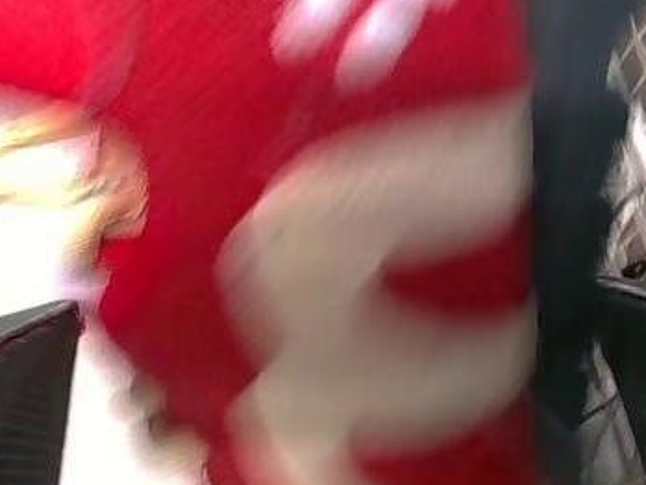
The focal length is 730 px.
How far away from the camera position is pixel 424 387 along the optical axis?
8.9 centimetres

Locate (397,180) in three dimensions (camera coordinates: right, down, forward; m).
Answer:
(0.008, -0.007, 0.081)

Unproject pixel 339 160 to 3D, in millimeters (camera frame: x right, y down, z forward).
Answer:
(2, -9, 80)

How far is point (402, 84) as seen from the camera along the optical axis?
0.08m

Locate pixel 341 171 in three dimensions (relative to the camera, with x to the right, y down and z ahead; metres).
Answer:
(0.002, -0.008, 0.080)

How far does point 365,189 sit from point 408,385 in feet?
0.08

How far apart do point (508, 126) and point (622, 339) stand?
3.3 cm

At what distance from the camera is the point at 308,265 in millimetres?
83

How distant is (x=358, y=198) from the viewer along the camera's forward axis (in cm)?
8.1

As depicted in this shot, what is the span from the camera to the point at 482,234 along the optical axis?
0.08 metres

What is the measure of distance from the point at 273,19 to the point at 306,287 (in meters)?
0.03

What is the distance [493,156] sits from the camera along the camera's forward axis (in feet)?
0.27

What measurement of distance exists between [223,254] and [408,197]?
0.074ft

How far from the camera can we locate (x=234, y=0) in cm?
7.9

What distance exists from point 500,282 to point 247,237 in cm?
3.1

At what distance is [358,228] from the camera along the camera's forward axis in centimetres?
8.2

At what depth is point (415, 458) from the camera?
0.304 feet
